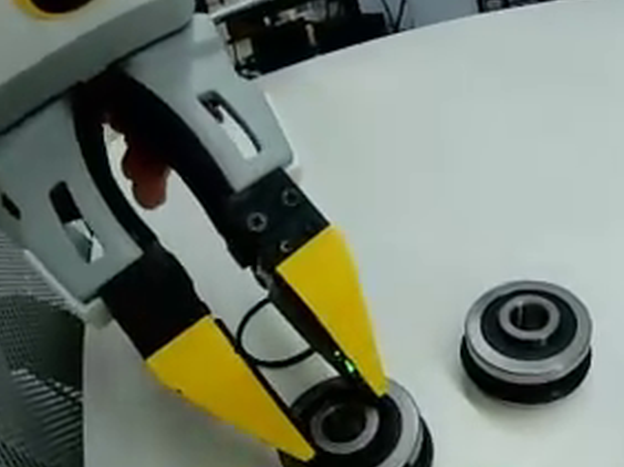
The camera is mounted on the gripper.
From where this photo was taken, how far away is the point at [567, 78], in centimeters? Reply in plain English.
Seen from the camera, the point at [567, 78] lies at a depth of 35.4 centimeters.
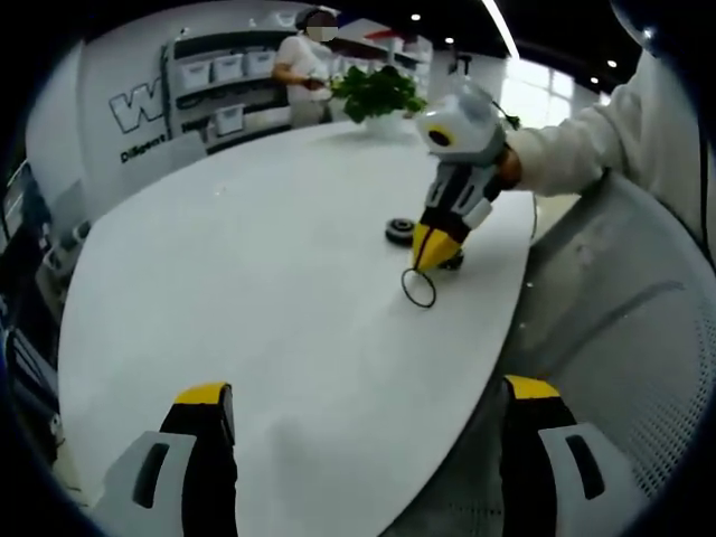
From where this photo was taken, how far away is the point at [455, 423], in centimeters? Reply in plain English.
Seen from the camera, the point at [455, 423] lies at a depth of 14.1 centimeters.
